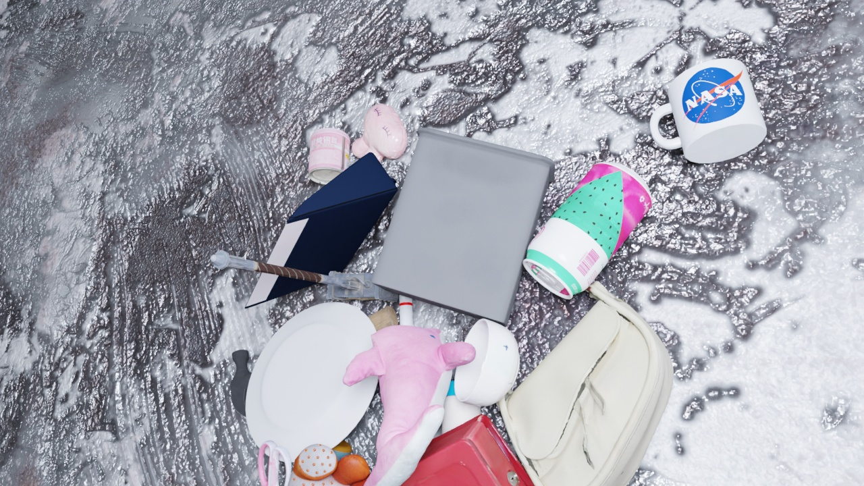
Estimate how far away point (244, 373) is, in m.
0.94
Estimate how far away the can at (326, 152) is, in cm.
104.1
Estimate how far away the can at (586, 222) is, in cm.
76.8
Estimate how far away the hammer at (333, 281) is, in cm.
81.9
